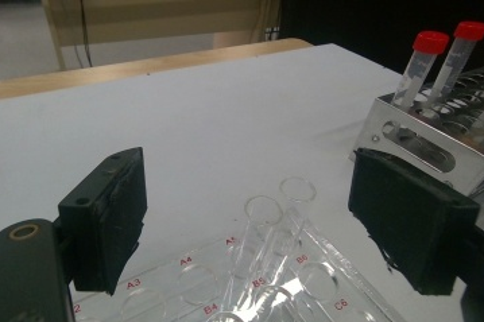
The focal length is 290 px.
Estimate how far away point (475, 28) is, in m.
0.253
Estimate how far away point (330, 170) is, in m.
0.299
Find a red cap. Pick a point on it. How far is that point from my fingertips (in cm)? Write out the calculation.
Where the fingertips would meet: pixel (244, 166), depth ~ 11.2 cm
Red cap: pixel (432, 41), depth ~ 22.0 cm
Forward = object depth - fingertip depth = 22.0 - 11.2 = 10.8 cm
Right of the fingertips ~ 15.3 cm
Down from the fingertips ~ -9.4 cm
Straight-line distance = sqrt(forward**2 + right**2 + down**2) = sqrt(10.8**2 + 15.3**2 + (-9.4)**2) = 21.0 cm
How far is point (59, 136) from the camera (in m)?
0.309
